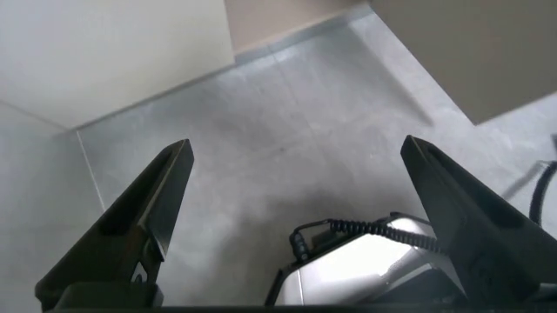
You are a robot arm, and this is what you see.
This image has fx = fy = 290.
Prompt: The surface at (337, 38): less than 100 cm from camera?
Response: Yes.

